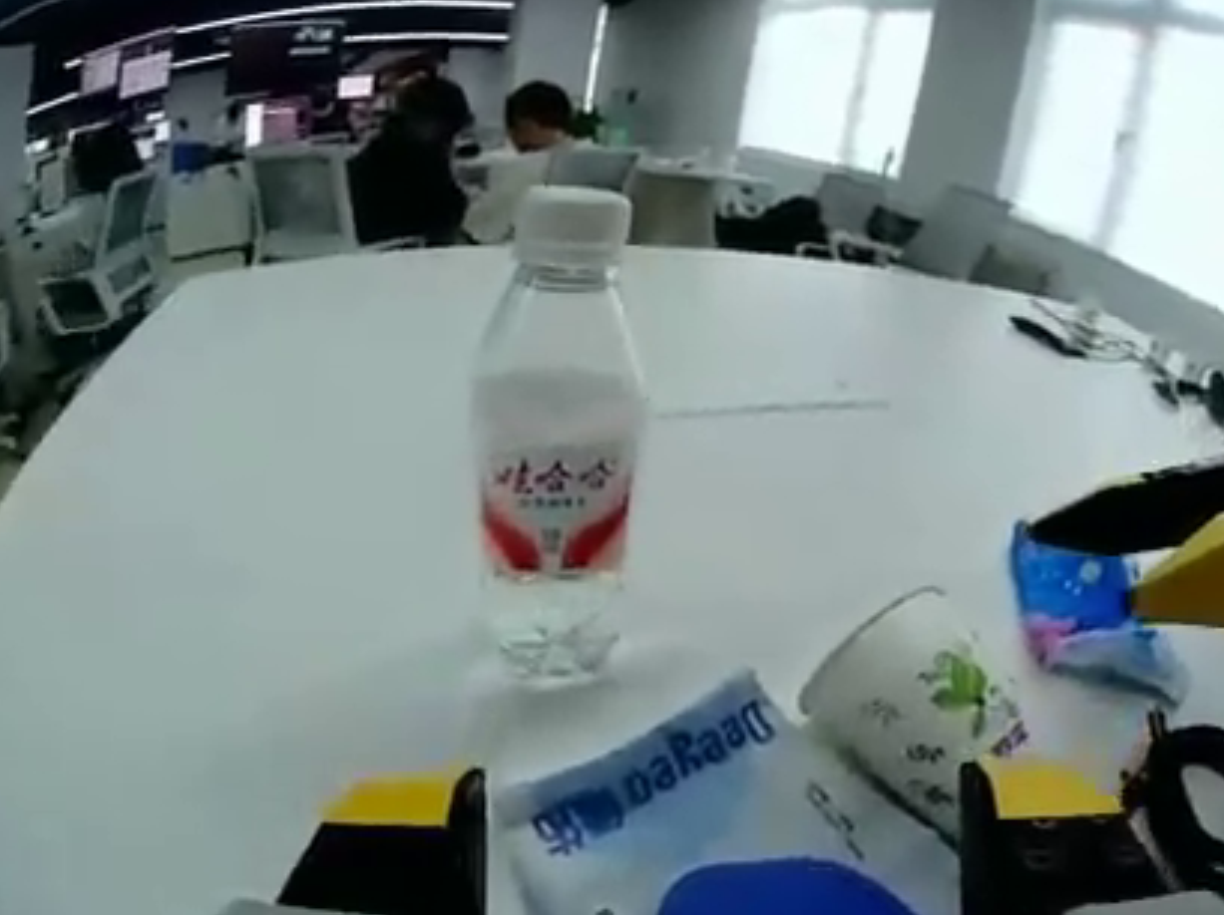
**Question:** Estimate the bottle's real width, not how big it looks in the image. Answer in mm. Reply in plain English.
**Answer:** Somewhere near 49 mm.

